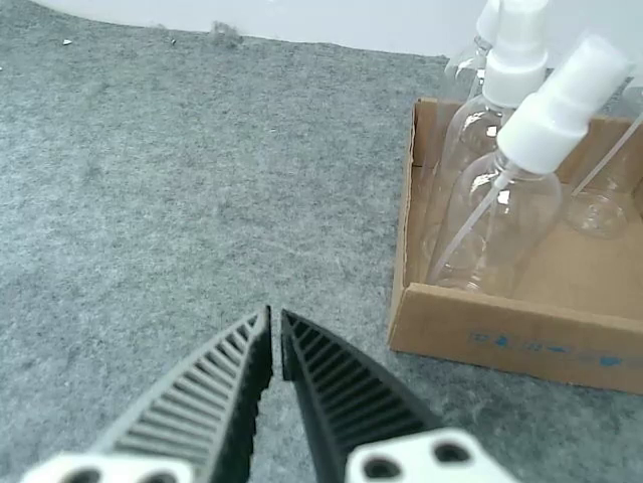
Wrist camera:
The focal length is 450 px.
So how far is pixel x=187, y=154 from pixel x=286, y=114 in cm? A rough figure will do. 10 centimetres
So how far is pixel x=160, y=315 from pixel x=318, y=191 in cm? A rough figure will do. 14 centimetres
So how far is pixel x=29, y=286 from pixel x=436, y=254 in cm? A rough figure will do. 25 centimetres
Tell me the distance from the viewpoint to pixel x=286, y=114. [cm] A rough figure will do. 41 centimetres
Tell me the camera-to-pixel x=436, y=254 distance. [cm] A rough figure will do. 26 centimetres
